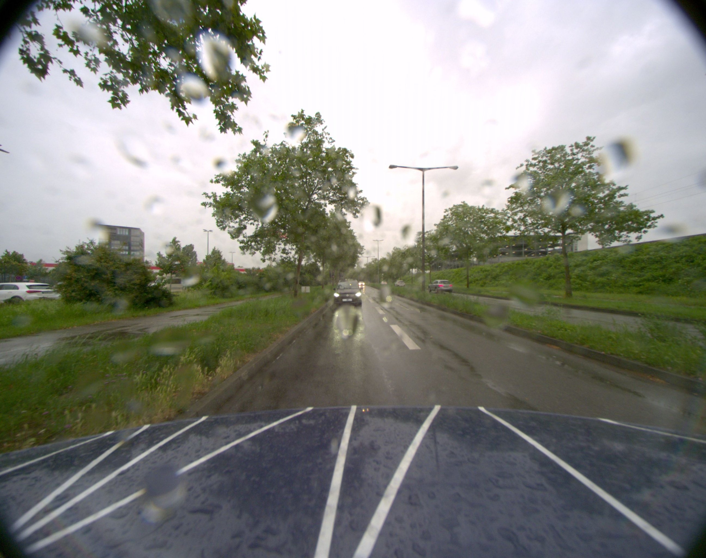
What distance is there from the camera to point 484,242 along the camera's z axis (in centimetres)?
3091

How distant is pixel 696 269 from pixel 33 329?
39.7m

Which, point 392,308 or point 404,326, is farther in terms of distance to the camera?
point 392,308

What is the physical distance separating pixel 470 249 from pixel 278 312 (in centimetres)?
2929

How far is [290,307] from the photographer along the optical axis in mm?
10288

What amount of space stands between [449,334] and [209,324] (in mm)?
8463

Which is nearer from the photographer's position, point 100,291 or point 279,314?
point 279,314

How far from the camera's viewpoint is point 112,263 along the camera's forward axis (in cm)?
1214

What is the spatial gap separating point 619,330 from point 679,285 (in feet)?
81.0

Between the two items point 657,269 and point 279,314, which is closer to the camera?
point 279,314

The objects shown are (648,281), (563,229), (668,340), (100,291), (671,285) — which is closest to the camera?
(668,340)

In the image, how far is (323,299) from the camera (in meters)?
16.2

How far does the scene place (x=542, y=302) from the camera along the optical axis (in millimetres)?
16503

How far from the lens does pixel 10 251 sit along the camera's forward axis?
31.4 metres

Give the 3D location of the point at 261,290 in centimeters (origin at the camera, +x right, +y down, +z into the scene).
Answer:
(-1057, 98, 2809)

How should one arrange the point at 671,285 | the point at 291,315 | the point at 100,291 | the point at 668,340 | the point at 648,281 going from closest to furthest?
the point at 668,340 < the point at 291,315 < the point at 100,291 < the point at 671,285 < the point at 648,281

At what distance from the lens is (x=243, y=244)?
1664cm

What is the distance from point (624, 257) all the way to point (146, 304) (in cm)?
4400

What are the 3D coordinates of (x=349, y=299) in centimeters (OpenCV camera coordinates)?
(-32, 111, 1555)

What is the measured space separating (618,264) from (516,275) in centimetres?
1597

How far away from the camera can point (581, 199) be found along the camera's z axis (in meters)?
14.6

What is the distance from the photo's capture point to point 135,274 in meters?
12.7

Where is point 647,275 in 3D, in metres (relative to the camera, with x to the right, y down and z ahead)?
(26.73, -0.56, 22.59)
